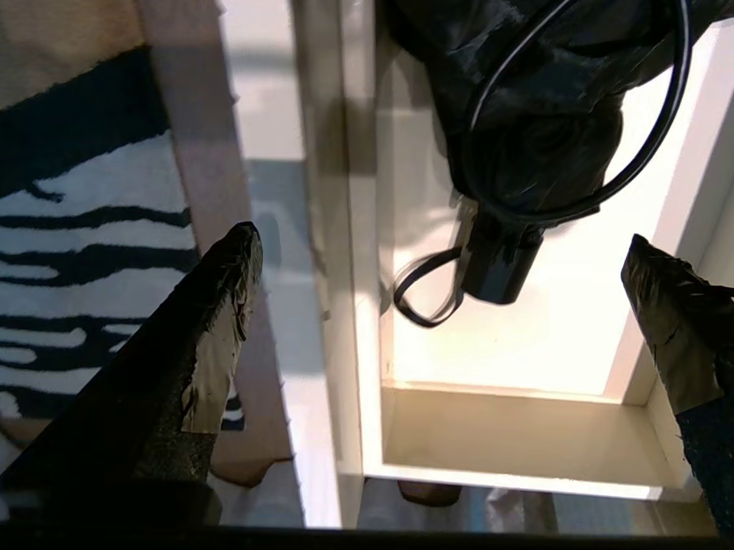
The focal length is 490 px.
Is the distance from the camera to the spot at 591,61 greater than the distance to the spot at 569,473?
No
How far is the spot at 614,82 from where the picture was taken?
5.9 in, roughly.
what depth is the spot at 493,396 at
About 13.4 in.
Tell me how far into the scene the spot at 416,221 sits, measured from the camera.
Estimated at 10.9 in.
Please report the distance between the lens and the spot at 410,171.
About 10.3 in from the camera.
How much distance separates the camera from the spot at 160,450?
Close to 2.9 in.
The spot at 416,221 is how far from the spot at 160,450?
It comes to 8.6 in.
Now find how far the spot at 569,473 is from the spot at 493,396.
It's about 2.8 in.
